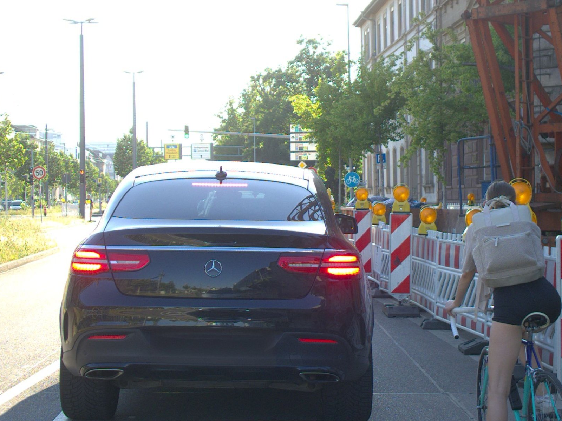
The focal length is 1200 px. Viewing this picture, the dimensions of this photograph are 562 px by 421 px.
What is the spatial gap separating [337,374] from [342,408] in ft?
2.31

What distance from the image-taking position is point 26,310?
1538cm

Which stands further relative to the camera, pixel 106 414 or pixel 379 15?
pixel 379 15

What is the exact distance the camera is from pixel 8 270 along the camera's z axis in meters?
22.3

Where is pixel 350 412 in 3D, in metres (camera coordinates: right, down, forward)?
(0.44, 1.28, 7.68)

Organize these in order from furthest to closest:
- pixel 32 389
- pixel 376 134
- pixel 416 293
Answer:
pixel 376 134 > pixel 416 293 > pixel 32 389

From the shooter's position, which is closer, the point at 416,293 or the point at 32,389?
the point at 32,389

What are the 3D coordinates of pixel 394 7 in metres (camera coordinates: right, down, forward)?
(6.24, -11.08, 66.12)

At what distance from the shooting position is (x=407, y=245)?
15.3 meters

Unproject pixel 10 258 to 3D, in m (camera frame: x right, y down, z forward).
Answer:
(-5.59, 0.98, 24.80)

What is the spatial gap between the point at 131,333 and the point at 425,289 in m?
8.74

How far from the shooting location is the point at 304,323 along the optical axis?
22.8ft

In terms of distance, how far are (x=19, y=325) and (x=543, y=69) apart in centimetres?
738

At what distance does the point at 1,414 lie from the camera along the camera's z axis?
27.1ft

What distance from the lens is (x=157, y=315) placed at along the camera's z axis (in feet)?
22.8

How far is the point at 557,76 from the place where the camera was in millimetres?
17580

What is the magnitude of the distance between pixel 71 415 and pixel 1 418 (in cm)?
85

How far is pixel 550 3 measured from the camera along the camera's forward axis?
47.9ft

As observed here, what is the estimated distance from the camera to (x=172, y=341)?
6854mm

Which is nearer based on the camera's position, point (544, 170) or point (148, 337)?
point (148, 337)

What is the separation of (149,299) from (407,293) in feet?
28.4

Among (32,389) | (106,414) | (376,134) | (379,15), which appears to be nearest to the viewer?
(106,414)

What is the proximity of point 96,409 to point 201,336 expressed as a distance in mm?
1047
